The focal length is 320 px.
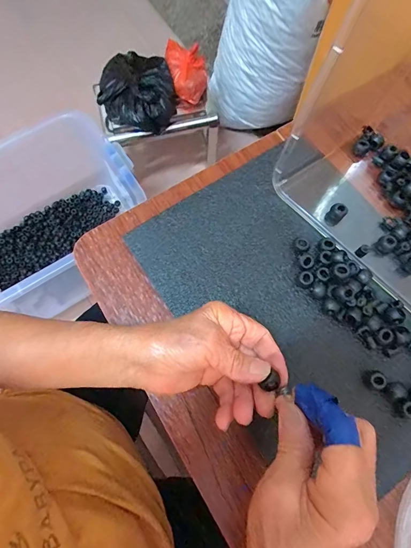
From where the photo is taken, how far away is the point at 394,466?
0.925 feet

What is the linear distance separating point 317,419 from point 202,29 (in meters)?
1.440

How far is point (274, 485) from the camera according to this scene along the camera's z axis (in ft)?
0.628

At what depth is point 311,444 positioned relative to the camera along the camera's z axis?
21.1cm

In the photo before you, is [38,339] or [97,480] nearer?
[38,339]

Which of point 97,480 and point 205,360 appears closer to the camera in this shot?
point 205,360

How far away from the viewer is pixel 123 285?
34.6cm

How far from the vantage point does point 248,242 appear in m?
0.347

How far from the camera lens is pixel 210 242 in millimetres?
346

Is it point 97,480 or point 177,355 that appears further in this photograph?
point 97,480

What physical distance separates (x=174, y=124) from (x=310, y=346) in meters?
0.700

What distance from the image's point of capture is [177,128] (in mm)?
827

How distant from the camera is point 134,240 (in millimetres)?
348

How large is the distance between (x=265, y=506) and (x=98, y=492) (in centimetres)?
18.5

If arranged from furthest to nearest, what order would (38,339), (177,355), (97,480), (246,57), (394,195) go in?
(246,57) > (394,195) > (97,480) > (38,339) > (177,355)

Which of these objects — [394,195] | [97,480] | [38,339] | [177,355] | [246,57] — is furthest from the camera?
[246,57]

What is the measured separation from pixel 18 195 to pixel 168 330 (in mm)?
1206

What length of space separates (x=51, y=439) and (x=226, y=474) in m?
0.171

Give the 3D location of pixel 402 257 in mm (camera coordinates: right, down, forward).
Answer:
(200, -17, 326)

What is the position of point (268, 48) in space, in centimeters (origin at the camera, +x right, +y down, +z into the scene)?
(13.7, -49.0, 69.8)

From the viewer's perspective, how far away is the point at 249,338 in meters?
0.265

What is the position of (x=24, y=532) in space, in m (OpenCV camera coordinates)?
(-0.124, 0.177, 0.220)

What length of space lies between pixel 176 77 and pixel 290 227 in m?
0.637
